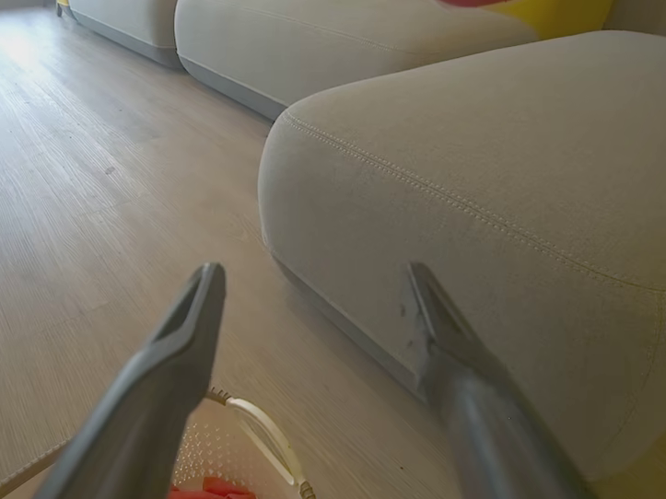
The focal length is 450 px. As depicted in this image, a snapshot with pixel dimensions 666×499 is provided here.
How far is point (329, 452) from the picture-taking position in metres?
0.590

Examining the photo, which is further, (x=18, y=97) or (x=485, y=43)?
(x=18, y=97)

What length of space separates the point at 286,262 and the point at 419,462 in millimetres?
328

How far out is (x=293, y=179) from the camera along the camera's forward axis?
617 mm

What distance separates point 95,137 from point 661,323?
1.355m

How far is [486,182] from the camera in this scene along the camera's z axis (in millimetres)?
445

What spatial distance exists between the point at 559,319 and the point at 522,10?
1075 millimetres

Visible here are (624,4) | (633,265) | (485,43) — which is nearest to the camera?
(633,265)

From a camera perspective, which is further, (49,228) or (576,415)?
(49,228)

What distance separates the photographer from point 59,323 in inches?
28.64

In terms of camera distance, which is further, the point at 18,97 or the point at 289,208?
the point at 18,97

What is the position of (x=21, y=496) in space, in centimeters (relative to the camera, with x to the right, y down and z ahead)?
(-26.5, 21.1, 38.2)

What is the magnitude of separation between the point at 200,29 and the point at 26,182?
2.363 feet

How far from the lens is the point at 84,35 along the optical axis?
6.976 ft

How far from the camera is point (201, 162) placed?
1.168 m

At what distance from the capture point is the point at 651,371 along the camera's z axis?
1.210 feet

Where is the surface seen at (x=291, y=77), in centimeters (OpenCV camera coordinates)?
(-11.2, -46.0, 118.5)

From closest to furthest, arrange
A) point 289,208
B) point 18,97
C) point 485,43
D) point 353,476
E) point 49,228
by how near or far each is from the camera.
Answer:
1. point 353,476
2. point 289,208
3. point 49,228
4. point 485,43
5. point 18,97

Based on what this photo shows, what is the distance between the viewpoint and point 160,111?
4.663 ft

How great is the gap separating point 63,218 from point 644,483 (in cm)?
110.2

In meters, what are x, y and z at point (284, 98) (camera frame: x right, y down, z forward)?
(-0.139, -0.426, 1.254)

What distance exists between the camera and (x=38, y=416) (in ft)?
1.972

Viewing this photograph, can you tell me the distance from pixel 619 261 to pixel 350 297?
1.033ft
